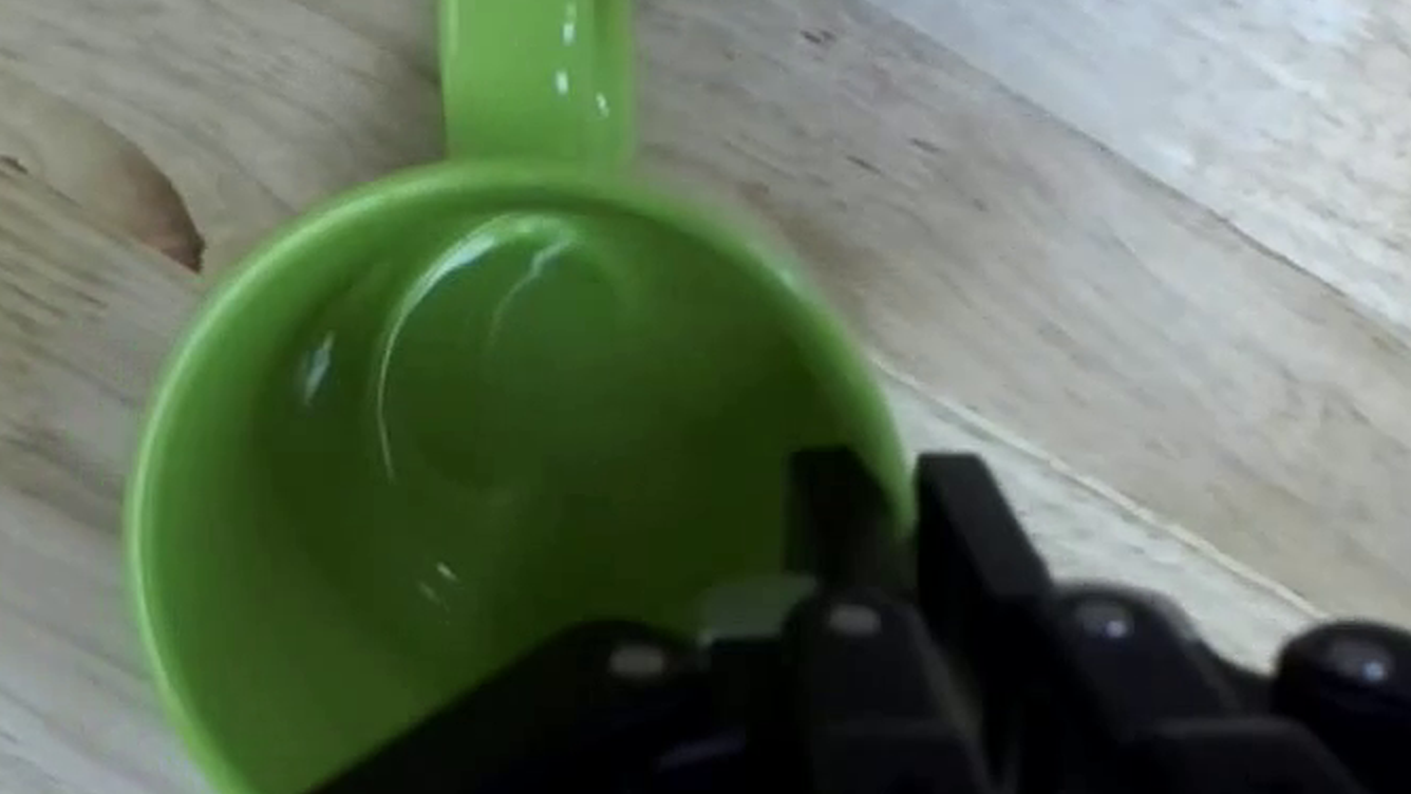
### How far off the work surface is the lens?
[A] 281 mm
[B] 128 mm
A

